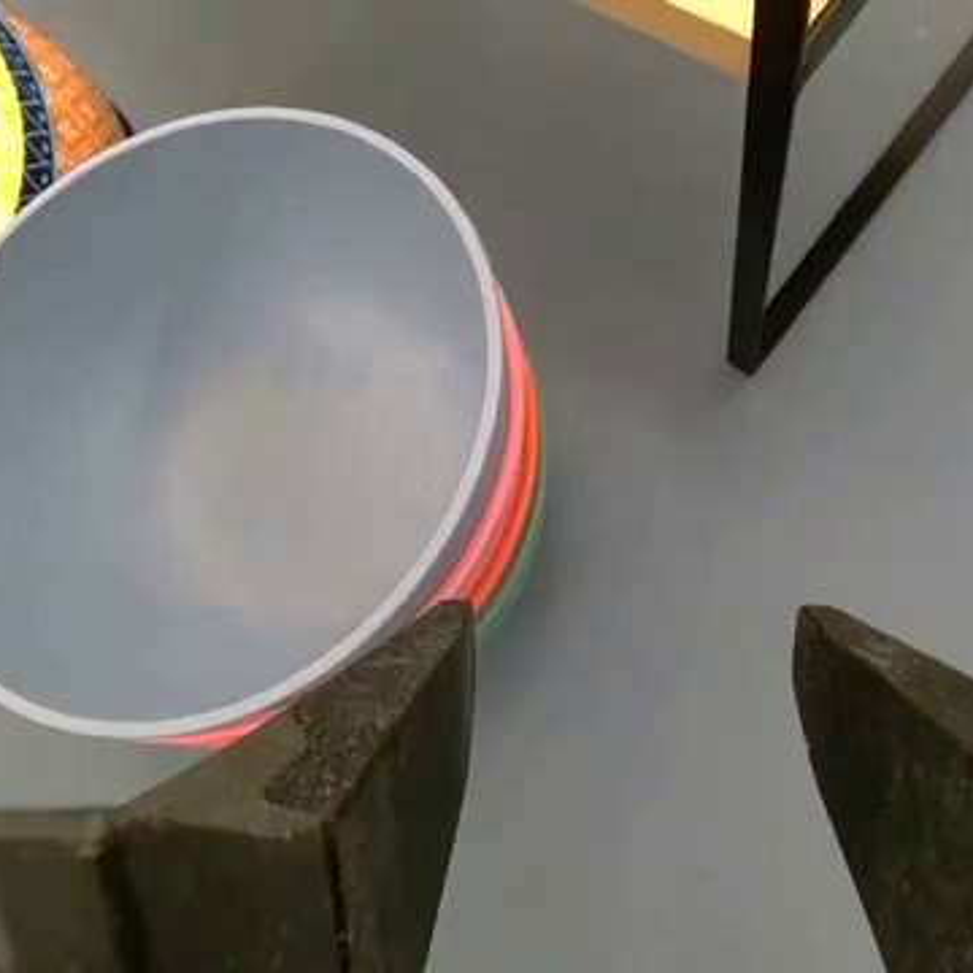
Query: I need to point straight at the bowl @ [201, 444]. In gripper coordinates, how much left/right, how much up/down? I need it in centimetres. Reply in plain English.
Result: The sideways and vertical offset from the gripper's axis to the bowl @ [201, 444] is 11.7 centimetres to the left and 2.1 centimetres down.
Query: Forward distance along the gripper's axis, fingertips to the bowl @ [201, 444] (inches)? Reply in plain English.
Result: The fingertips would draw even with the bowl @ [201, 444] after a forward move of 6.0 inches.
